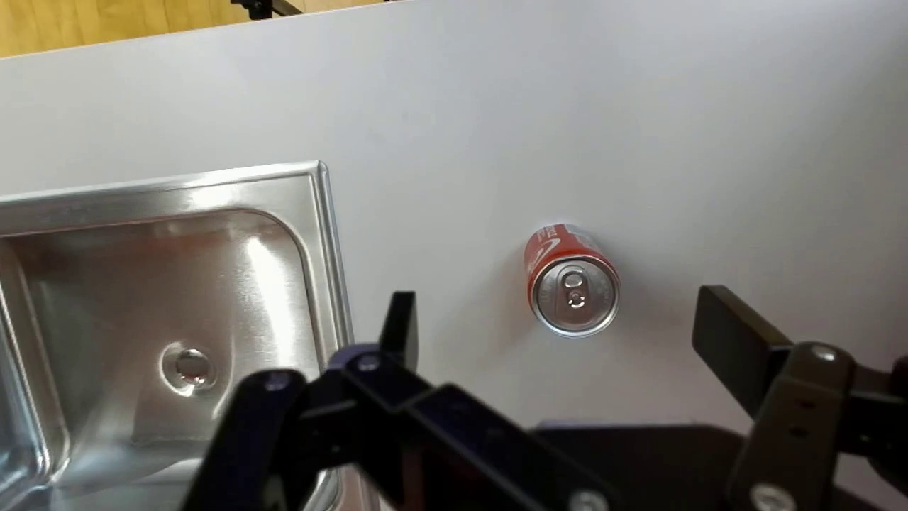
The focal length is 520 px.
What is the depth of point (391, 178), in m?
0.419
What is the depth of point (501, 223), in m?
0.419
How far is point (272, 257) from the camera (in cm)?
44.4
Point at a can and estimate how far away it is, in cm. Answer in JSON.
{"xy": [572, 275], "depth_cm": 31.7}
